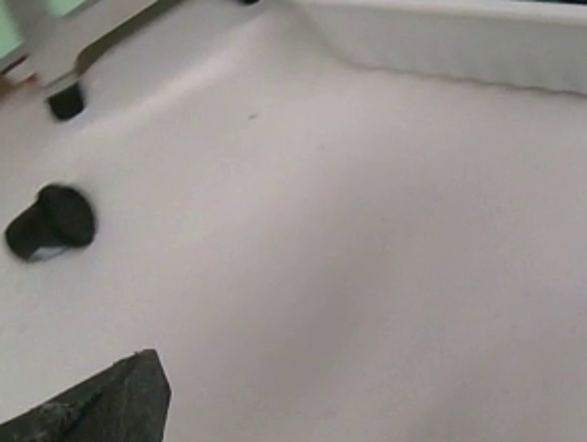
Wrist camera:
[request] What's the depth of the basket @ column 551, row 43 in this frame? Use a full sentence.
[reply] The basket @ column 551, row 43 lies at roughly 12 in from the camera.
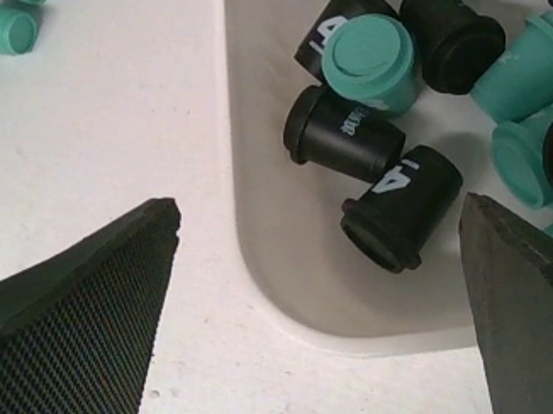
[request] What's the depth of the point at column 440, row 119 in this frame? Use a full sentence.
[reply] The point at column 440, row 119 lies at roughly 11 in from the camera.
